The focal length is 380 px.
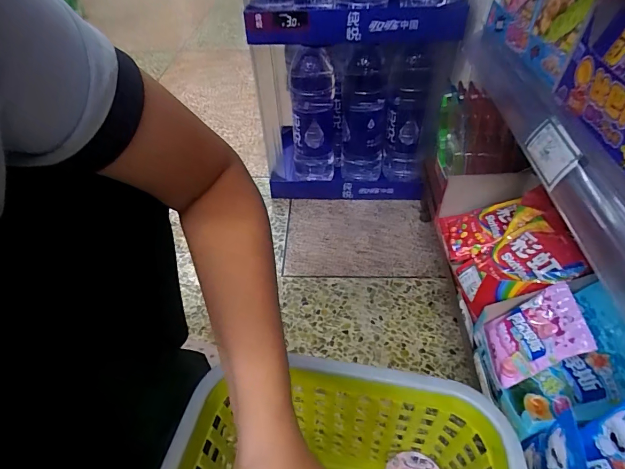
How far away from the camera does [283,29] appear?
2.040 ft

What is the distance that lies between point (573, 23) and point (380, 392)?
40.0cm

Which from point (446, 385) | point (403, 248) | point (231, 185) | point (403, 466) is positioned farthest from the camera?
point (403, 248)

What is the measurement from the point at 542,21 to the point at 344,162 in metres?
0.488

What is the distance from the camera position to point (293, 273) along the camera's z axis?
71.9cm

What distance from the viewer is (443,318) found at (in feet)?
2.084

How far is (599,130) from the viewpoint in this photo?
318 mm

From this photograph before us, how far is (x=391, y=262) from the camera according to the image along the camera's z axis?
72.1 cm

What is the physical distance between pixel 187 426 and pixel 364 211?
22.85 inches

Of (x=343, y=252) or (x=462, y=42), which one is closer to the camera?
(x=462, y=42)

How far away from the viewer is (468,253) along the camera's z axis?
506mm

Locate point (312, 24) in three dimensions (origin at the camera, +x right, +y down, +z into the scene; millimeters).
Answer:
(0, -357, 647)

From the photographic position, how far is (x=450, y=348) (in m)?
0.600

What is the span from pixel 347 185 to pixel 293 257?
0.663 ft

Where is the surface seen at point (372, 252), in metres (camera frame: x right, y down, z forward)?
(0.116, 0.036, 0.741)

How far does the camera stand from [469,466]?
0.362 metres

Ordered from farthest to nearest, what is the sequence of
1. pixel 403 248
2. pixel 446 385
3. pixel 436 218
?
pixel 403 248, pixel 436 218, pixel 446 385

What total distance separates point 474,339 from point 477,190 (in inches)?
8.22

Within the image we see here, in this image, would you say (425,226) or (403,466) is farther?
(425,226)

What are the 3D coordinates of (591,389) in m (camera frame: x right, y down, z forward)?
(0.252, 0.140, 0.344)

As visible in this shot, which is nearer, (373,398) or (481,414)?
(481,414)

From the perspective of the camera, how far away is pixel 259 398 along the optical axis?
22.8 cm

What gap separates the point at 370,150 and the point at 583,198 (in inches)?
20.14
